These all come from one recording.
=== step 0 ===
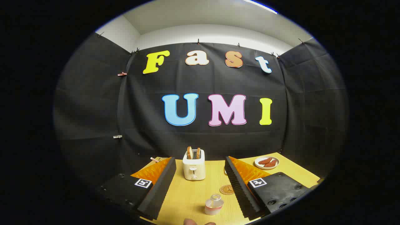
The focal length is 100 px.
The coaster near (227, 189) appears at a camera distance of 37.2 cm.
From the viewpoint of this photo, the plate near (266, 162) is 57.9 cm away.
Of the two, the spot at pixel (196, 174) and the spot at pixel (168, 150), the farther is the spot at pixel (168, 150).
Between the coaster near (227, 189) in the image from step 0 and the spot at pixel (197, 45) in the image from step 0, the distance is 138.8 cm.
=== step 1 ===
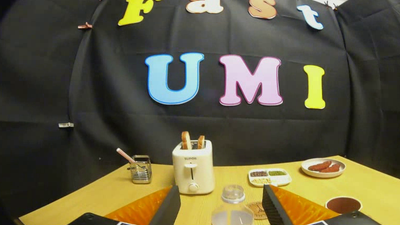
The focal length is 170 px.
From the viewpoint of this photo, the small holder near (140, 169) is 57.4 cm away.
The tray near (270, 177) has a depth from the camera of 55.1 cm.
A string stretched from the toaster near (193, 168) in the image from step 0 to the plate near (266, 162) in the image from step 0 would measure 53.7 cm.
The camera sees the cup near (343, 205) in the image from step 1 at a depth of 20.3 cm.
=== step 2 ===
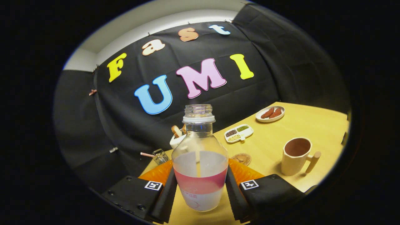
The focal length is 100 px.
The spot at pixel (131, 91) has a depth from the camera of 67.1 cm.
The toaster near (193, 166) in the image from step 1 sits 47.3 cm from the camera.
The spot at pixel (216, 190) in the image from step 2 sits 9.2 cm from the camera.
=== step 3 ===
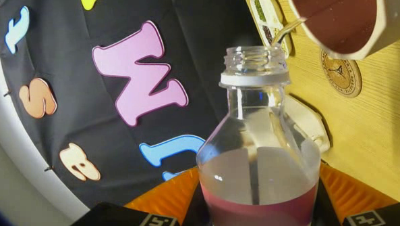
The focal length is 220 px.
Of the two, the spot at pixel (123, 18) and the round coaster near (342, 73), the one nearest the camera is the round coaster near (342, 73).
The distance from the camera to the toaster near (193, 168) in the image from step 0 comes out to 47.1 cm.
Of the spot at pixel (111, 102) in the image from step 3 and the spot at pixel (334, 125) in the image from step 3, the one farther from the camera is the spot at pixel (111, 102) in the image from step 3.
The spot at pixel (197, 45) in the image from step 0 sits 83.7 cm from the camera.
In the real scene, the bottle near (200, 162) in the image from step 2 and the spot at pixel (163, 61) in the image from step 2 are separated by 89.0 cm, point to point.
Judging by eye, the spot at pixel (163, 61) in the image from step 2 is 68.2 cm from the camera.
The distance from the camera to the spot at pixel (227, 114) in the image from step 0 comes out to 85.0 cm.
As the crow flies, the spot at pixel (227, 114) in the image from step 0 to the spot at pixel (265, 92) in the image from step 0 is 51.4 cm.
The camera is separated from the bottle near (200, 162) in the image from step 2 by 8.9 cm.
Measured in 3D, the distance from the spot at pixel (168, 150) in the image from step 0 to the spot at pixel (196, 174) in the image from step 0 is 43.2 cm.
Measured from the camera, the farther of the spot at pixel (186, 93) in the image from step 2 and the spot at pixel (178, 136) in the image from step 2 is the spot at pixel (186, 93) in the image from step 2.
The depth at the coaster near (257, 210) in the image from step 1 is 35.1 cm.
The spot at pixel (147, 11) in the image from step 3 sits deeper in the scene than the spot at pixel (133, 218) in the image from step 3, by 60.1 cm.
